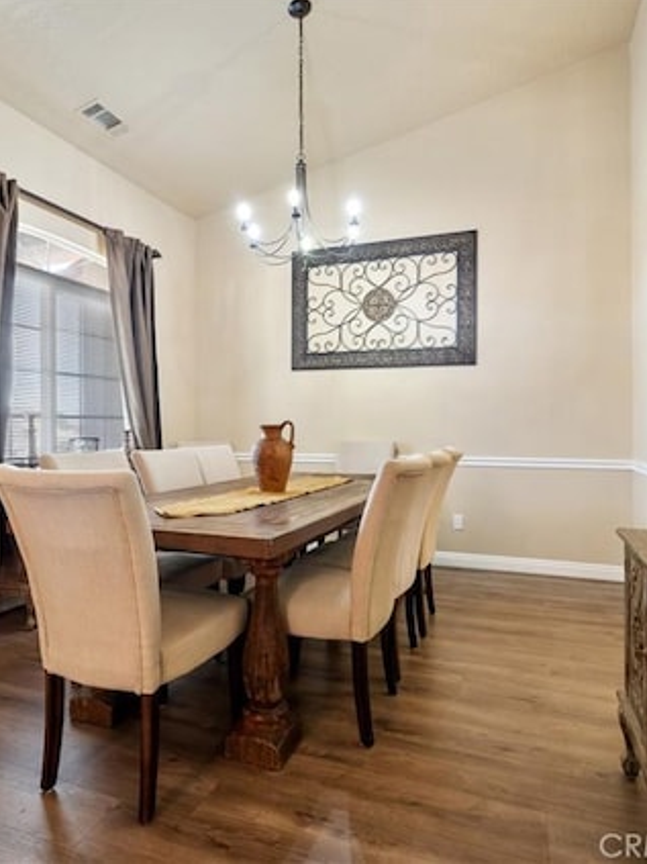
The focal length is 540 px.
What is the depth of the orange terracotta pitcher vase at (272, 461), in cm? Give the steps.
Endpoints: (285, 420), (274, 493)
Actual span ~ 35.4 cm
Span in pixels = sqrt((285 - 274)**2 + (493 - 420)**2) = 74 px
Depth = focal length * actual span / span in pixels = 540 * 35.4 / 74 = 258.3 cm
